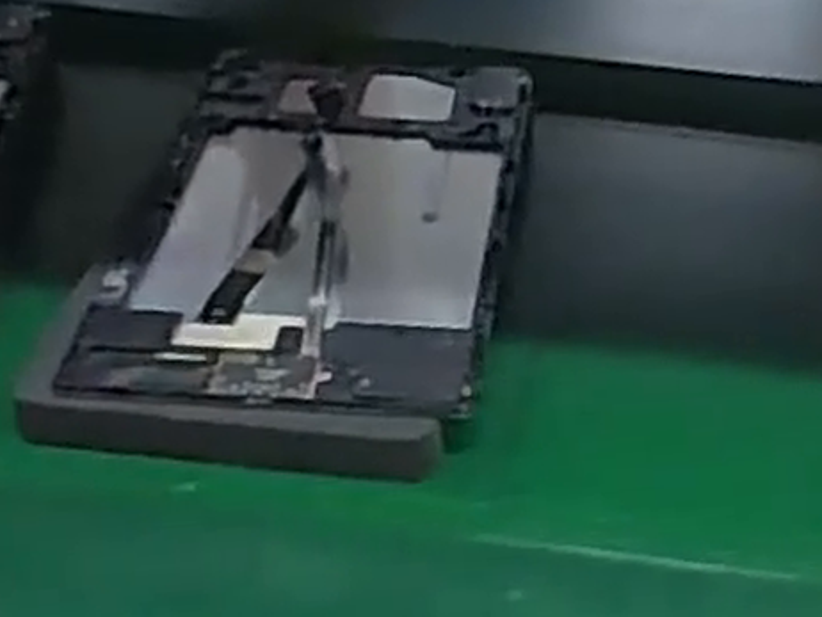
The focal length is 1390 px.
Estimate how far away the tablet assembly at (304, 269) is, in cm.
58.1
